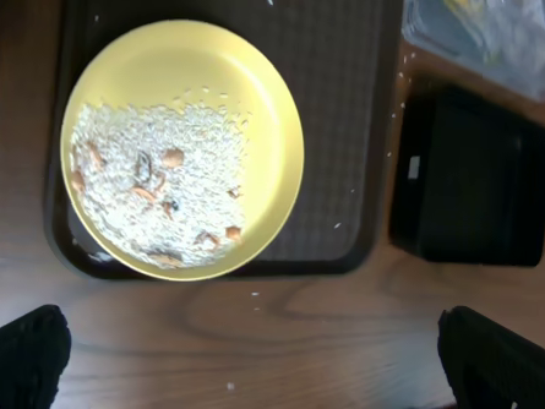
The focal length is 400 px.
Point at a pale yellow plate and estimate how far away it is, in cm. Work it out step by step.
Pixel: (180, 61)
Edges: (181, 21), (181, 279)
Size in the image = 279 - 21 = 258 px
Actual size: about 18.2 cm
Depth = focal length * actual size / size in the image = 400 * 18.2 / 258 = 28.2 cm
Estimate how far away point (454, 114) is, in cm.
47.4
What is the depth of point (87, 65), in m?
0.262
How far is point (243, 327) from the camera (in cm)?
34.2
